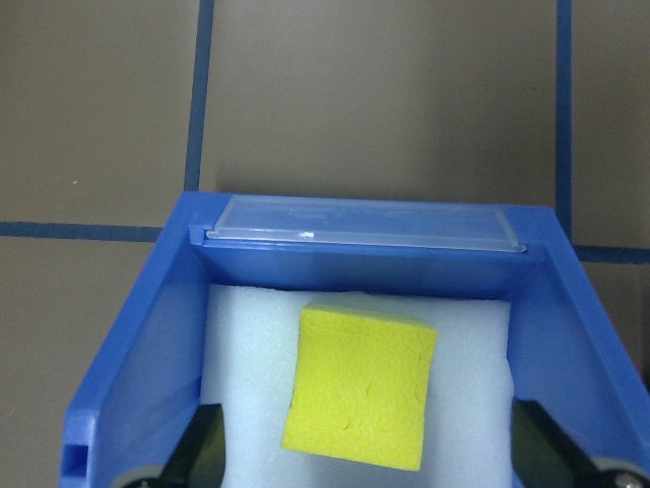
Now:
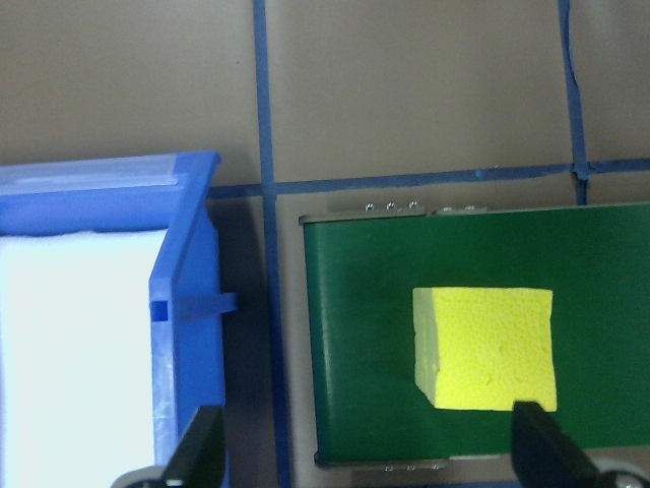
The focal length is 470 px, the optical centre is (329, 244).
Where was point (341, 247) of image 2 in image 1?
out of view
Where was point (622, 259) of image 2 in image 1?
out of view
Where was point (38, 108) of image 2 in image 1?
[270, 117]
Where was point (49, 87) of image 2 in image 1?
[286, 93]
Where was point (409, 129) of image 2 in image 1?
out of view
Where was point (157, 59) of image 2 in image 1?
[430, 73]
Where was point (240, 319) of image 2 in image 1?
hidden
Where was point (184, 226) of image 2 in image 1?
[609, 333]
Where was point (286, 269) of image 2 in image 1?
hidden
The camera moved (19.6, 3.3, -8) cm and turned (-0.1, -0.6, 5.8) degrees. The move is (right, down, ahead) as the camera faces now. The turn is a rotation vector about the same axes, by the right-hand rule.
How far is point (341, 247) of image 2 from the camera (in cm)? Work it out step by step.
Match in image 1: out of view, so can't triangulate
Depth by eye: about 29.3 cm
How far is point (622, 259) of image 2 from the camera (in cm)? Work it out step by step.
Match in image 1: out of view, so can't triangulate
Depth by eye: about 28.4 cm
